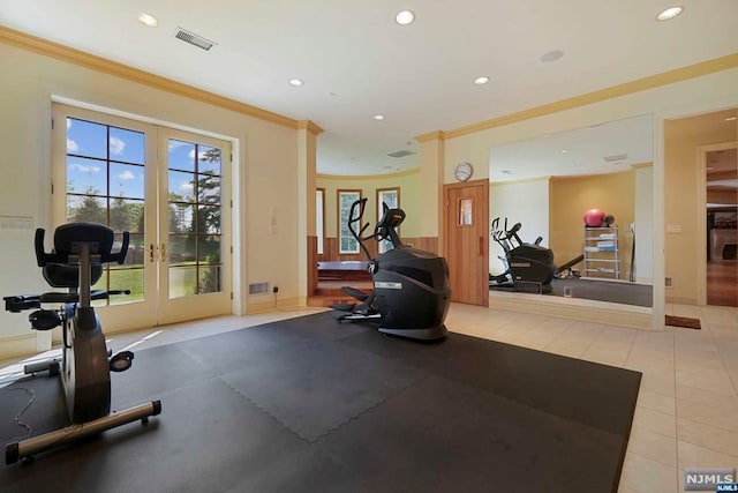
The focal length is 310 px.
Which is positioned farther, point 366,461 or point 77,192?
point 77,192

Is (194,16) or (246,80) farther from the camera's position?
(246,80)

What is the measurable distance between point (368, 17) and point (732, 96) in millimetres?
4109

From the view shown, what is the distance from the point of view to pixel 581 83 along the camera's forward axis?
399cm

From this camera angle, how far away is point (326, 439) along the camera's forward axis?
171 cm

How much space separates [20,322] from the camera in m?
3.02

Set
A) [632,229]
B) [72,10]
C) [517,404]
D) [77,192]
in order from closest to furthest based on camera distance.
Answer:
1. [517,404]
2. [72,10]
3. [77,192]
4. [632,229]

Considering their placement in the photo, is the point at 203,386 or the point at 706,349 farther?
the point at 706,349

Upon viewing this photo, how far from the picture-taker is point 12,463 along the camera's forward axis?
58.7 inches

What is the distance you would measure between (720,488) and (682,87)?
14.4 feet

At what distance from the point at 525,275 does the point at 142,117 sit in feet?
20.3

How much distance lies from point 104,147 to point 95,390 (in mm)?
3246

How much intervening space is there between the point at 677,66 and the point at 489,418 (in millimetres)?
4572

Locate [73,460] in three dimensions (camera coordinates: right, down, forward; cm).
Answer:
(-148, 107, 154)

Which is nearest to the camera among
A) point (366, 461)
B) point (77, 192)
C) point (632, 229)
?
point (366, 461)

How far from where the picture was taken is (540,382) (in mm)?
2414

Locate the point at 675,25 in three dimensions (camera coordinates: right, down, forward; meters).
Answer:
(2.89, -2.08, 2.90)

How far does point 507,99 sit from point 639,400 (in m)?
3.95

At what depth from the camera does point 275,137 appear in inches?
201

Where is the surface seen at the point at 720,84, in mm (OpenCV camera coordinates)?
(3971, -1826, 3482)

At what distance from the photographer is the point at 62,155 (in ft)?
11.1

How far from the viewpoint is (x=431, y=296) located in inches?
129

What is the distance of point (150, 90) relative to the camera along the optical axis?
3.85 metres
